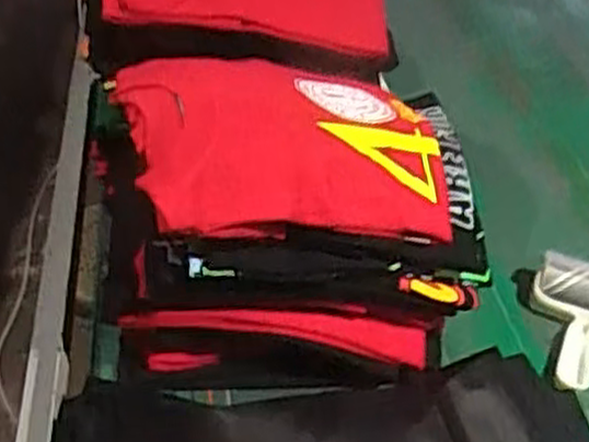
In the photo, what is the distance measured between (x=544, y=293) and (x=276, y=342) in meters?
0.305

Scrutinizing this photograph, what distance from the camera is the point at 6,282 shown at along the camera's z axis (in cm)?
203.9

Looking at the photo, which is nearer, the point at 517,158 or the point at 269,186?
the point at 269,186

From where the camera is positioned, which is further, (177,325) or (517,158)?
(517,158)

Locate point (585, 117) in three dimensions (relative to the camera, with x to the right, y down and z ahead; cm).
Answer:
(37.2, -13.3, 110.7)

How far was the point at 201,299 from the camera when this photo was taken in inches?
27.64

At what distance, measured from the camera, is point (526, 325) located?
921 mm

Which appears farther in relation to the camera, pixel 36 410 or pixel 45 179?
pixel 45 179

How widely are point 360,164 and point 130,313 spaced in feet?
0.767

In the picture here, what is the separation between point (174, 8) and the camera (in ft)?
2.515

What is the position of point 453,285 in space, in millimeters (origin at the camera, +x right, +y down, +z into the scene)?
(137, 55, 744)

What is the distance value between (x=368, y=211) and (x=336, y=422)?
0.182 metres

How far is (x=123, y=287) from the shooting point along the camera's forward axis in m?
0.741

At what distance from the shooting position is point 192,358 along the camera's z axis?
761mm

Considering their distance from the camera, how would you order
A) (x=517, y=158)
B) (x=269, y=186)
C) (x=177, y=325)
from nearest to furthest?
(x=269, y=186) < (x=177, y=325) < (x=517, y=158)

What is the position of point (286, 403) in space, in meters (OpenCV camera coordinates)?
(-0.007, 0.157, 0.735)

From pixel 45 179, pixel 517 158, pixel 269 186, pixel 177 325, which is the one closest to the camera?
pixel 269 186

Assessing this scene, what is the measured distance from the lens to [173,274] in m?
0.686

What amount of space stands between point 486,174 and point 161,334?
500mm

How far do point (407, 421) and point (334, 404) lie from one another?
2.50 inches

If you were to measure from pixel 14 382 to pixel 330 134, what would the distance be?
4.499ft

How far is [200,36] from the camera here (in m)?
0.779

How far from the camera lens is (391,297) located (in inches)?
29.00
